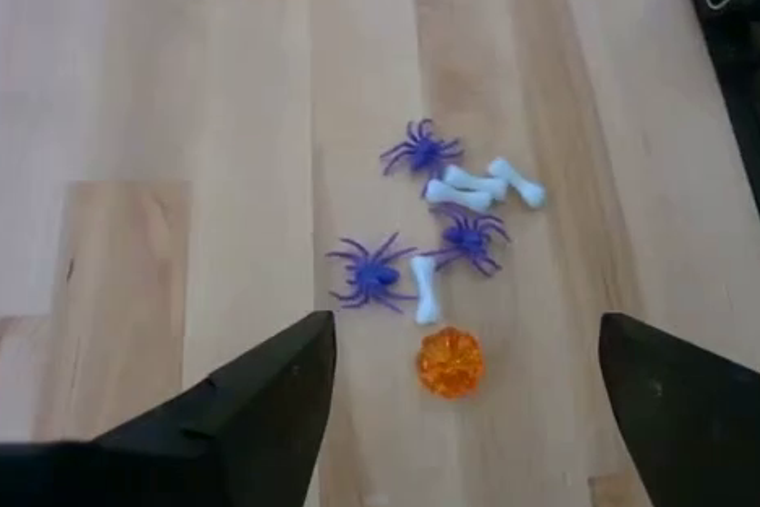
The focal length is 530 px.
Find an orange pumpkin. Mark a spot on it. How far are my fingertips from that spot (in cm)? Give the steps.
Where the fingertips would meet: at (470, 335), depth ≈ 11.0 cm
Orange pumpkin: at (450, 363), depth ≈ 17.6 cm
Forward = object depth − fingertip depth = 17.6 − 11.0 = 6.6 cm
Right of the fingertips ≈ -0.1 cm
Down from the fingertips ≈ 2.1 cm
Total distance = √(forward² + right² + down²) = √(6.6² + (-0.1)² + 2.1²) = 6.9 cm
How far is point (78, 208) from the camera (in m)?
0.185
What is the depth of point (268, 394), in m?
0.071
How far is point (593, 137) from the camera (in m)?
0.224
